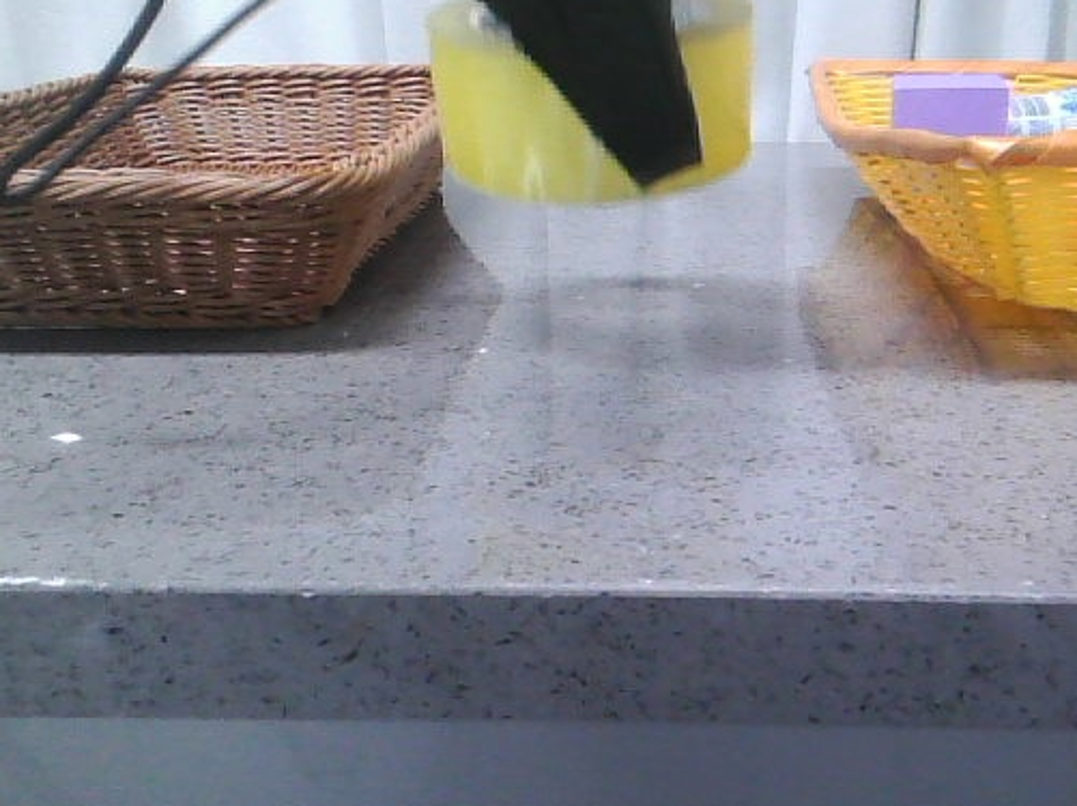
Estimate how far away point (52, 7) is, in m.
0.805
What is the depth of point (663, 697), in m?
0.261
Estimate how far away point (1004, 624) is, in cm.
25.0
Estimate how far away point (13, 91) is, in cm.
82.8
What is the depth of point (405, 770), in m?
0.295
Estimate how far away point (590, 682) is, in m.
0.260
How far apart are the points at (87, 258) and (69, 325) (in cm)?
4.0
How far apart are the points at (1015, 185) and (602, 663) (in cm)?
19.8
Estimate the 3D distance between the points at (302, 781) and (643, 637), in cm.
11.7
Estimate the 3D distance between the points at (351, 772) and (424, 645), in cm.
6.7
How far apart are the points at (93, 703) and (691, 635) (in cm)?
15.1
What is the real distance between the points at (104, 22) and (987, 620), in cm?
83.8
